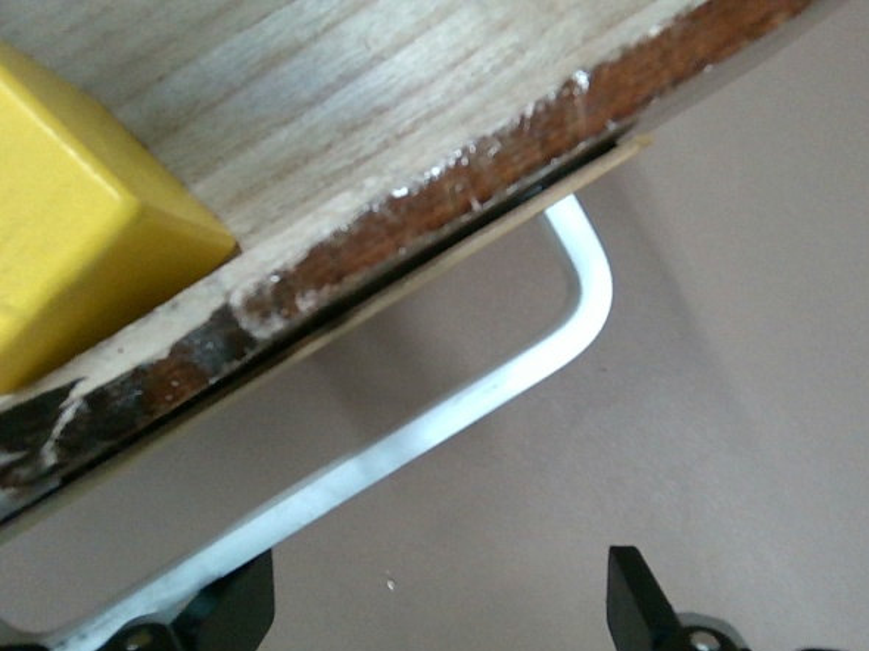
the yellow block located at (x=106, y=236) L-R distance from jaws: 6 cm to the left.
vertical fingertip jog to the yellow block located at (x=106, y=236) in wrist frame: 9 cm up.
